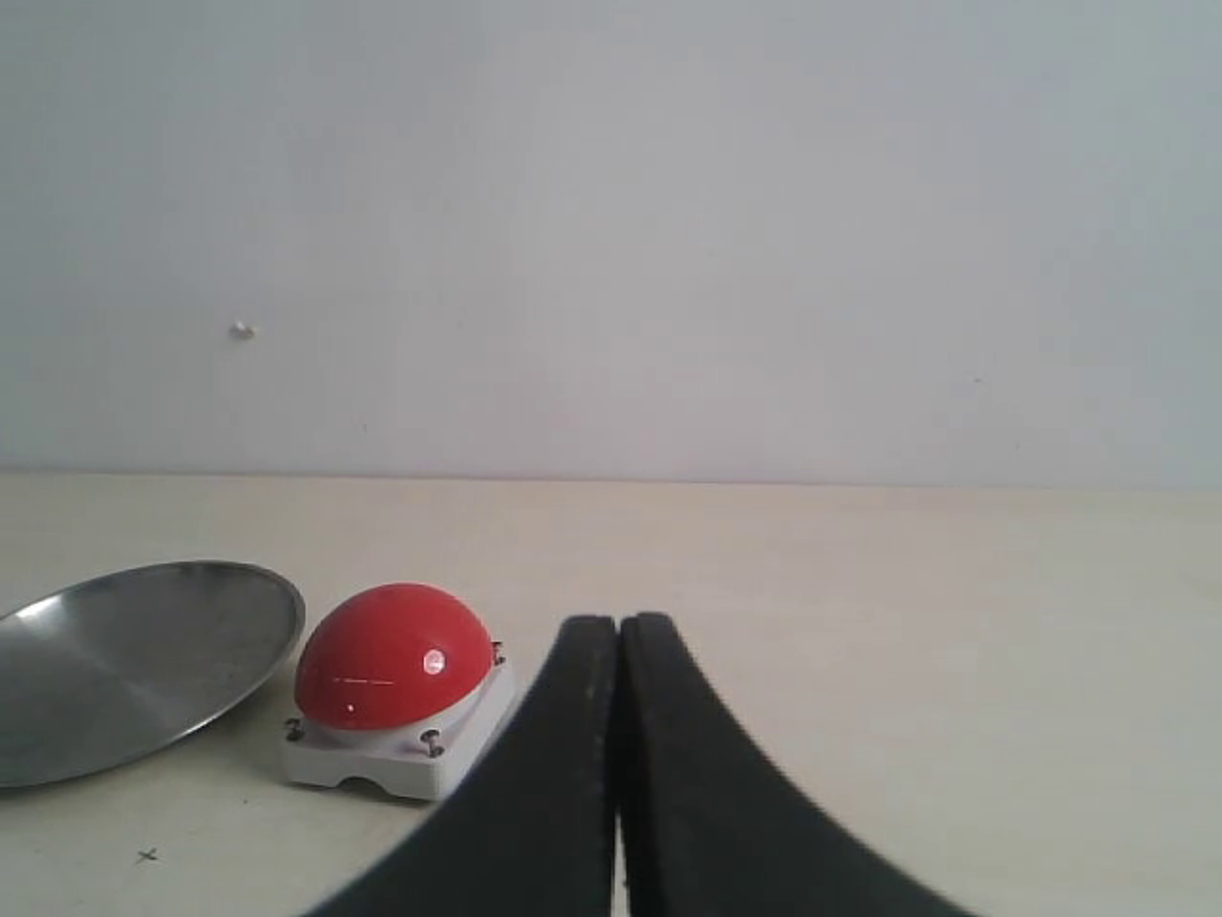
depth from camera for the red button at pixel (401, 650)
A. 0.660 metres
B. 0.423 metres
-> B
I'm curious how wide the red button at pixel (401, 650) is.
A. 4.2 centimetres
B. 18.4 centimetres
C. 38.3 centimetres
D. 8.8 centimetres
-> D
